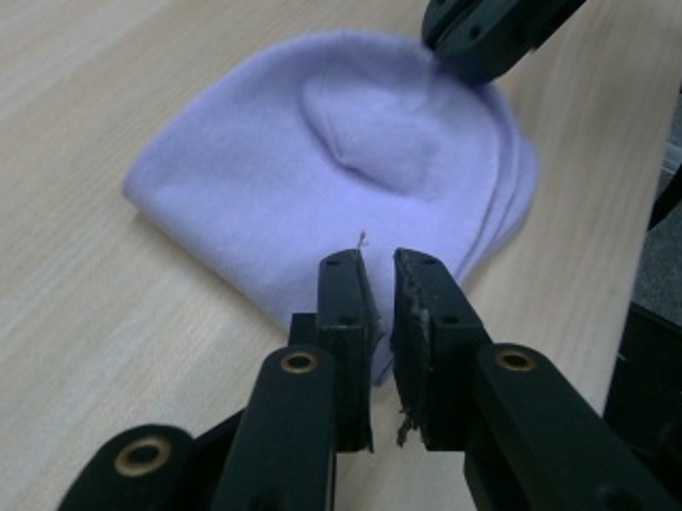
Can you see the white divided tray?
no
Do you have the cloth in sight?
yes
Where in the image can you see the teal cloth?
This image doesn't seem to have a teal cloth in it.
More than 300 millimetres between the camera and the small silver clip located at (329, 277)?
I don't see the small silver clip anywhere in the frame.
